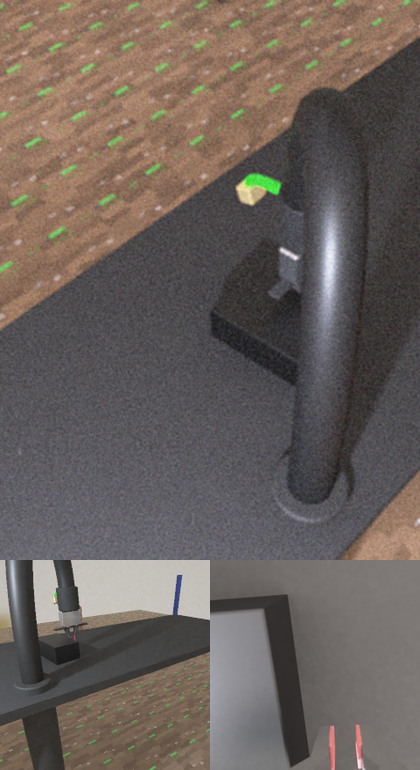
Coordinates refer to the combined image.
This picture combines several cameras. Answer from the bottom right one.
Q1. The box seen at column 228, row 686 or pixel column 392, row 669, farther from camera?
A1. Pixel column 392, row 669.

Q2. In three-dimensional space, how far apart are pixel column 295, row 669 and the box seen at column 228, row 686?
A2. 2 in.

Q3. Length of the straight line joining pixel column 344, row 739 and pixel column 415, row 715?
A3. 2 in.

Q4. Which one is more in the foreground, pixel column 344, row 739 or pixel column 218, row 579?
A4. Pixel column 218, row 579.

